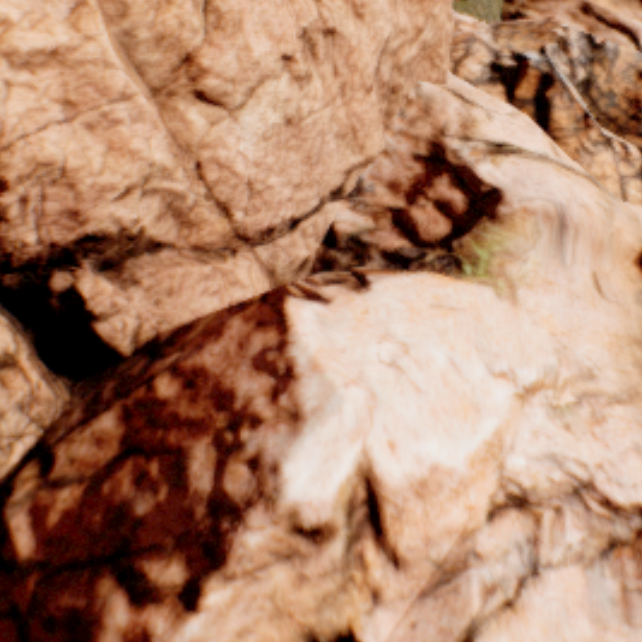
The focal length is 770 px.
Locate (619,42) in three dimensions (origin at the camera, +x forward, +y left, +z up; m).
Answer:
(10.75, -4.56, 4.26)

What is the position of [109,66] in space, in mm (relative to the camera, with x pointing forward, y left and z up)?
(6398, 1680, 2082)

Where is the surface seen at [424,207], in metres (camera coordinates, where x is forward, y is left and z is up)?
(8.14, -1.10, 1.21)

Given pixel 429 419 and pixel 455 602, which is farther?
pixel 429 419

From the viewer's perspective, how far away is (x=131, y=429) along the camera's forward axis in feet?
20.7

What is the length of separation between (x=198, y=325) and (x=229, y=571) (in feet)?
7.27

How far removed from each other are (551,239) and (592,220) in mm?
945

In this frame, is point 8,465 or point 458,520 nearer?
point 458,520

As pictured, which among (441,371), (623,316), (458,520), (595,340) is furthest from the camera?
(623,316)

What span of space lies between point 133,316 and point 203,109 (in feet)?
6.25

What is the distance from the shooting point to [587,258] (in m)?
8.75

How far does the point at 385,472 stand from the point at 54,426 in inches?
110

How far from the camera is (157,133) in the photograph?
680 centimetres

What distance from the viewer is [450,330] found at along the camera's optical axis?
6755mm

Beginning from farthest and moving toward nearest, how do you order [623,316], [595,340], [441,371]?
[623,316] > [595,340] > [441,371]

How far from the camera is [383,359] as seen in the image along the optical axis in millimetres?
6118

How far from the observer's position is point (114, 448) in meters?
6.27

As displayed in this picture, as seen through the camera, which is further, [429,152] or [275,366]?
[429,152]

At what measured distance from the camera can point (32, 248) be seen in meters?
6.69

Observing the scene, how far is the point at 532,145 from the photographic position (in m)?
8.85

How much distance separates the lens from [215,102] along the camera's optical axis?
23.6ft

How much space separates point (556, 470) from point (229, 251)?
11.7 feet

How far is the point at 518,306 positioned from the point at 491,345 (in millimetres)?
773
